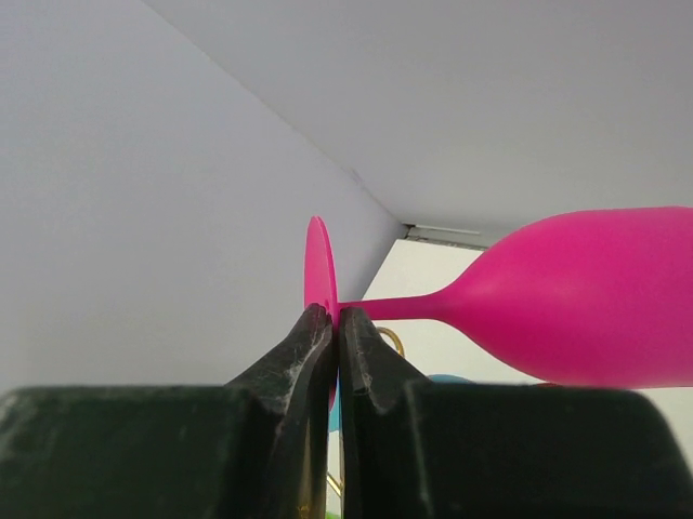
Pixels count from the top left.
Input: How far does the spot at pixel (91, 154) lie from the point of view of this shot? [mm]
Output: 617 millimetres.
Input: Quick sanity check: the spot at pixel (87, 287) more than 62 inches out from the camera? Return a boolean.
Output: False
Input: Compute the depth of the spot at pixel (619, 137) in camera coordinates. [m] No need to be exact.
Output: 0.40 metres.
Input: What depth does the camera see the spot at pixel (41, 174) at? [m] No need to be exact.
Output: 0.59 metres.
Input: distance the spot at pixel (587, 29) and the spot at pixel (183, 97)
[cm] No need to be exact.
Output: 57 centimetres.
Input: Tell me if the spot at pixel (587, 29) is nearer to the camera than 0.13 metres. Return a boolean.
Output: False
